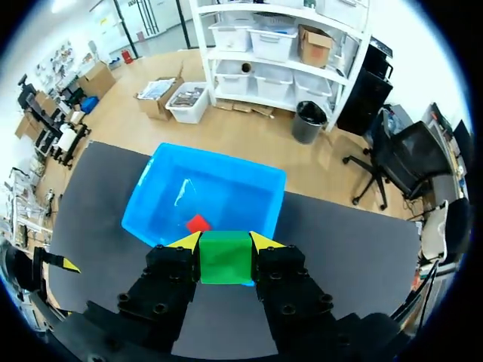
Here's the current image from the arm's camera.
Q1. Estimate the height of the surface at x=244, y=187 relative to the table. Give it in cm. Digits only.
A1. 0.0

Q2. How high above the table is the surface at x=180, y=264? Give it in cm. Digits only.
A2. 19.3

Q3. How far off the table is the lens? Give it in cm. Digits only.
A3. 27.5

